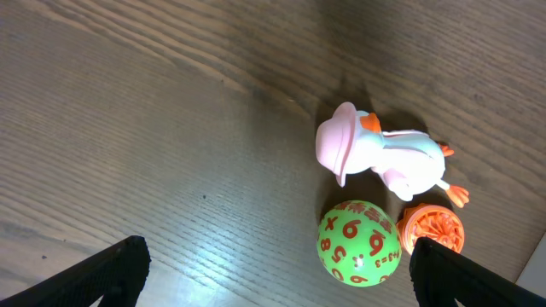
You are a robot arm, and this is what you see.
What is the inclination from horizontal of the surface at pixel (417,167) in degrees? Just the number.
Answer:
23
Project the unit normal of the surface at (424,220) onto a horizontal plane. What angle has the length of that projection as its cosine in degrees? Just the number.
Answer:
76
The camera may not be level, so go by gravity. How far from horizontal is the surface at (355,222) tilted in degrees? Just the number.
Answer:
45
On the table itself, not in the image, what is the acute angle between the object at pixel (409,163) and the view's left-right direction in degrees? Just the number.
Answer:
21
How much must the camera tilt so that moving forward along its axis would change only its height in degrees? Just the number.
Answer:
1
